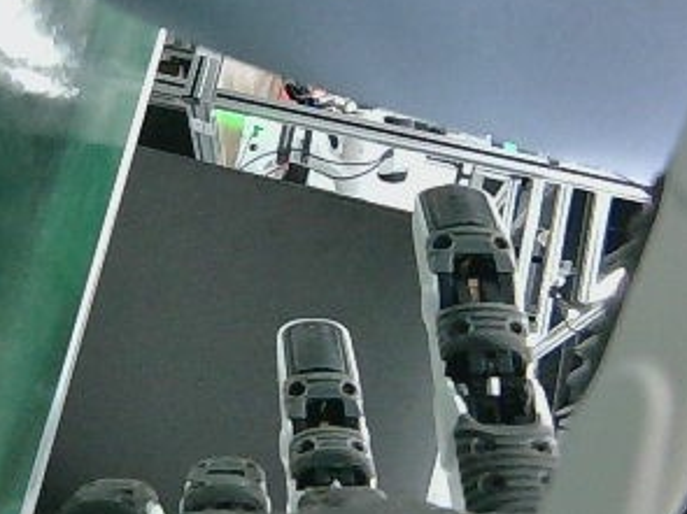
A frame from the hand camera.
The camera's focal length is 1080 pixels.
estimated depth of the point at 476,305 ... 200 mm
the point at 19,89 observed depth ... 145 mm
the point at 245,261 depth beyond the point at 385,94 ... 443 mm
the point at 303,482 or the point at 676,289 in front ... The point at 676,289
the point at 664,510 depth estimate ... 71 mm
